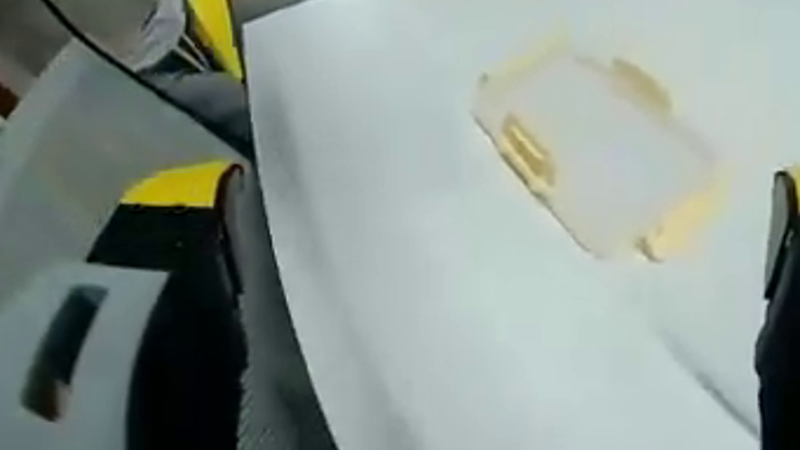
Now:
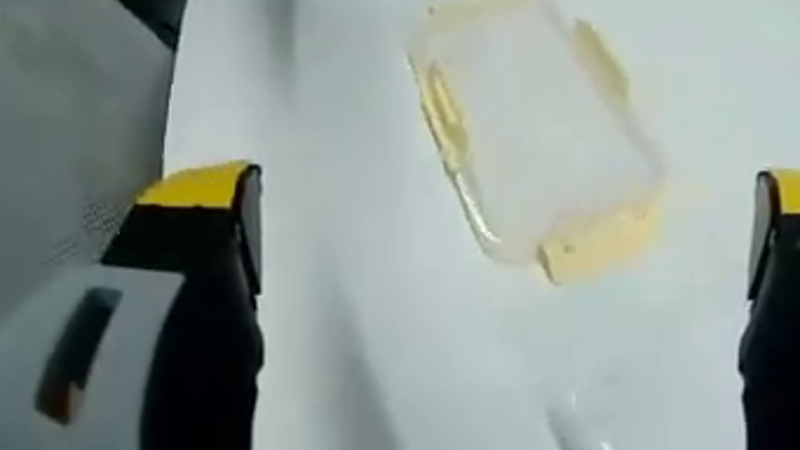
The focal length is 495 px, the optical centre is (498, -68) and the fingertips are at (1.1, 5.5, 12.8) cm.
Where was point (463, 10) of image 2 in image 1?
[513, 72]
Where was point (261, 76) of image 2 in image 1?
[341, 161]
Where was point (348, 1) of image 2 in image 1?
[404, 84]
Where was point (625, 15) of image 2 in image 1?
[651, 46]
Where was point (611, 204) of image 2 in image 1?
[680, 192]
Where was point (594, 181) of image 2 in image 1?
[661, 178]
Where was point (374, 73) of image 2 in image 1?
[447, 137]
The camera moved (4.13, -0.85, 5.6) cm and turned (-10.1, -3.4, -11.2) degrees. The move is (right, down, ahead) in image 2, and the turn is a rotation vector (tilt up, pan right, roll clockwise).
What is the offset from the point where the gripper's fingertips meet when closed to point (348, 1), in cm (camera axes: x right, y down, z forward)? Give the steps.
Match in image 1: (404, 84)
Lens distortion: small
With the camera's turn undone = (404, 84) rotated by (10.1, 3.4, 11.2) degrees = (419, -25)
Disparity in x = 419 - 348 = 71 px
Pixels from centre = 419 - 498 = -79 px
Depth = (focal length · move right - pixels from centre · move ahead) / disparity = (495 · 4.13 - (-79) · 5.6) / 71 = (2044.35 - (-442.4)) / 71 = 2486.75 / 71 = 35.0 cm
Right of the camera ≈ -11.0 cm
Down from the camera ≈ 5.0 cm
From the fingertips = (right, down, depth) - fingertips = (-11.0, 5.0, 35.0) - (1.1, 5.5, 12.8) = (-12.1, -0.5, 22.2) cm
If I closed now, would that point be between the fingertips? no
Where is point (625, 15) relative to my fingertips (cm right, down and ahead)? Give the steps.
Match in image 1: (651, 46)
Lens distortion: too large to triangulate
Depth by eye ≈ 34.3 cm
Right of the camera ≈ 9.1 cm
Down from the camera ≈ 5.9 cm
From the fingertips = (right, down, depth) - fingertips = (9.1, 5.9, 34.3) - (1.1, 5.5, 12.8) = (8.0, 0.4, 21.5) cm
If I closed now, would that point be between the fingertips? no
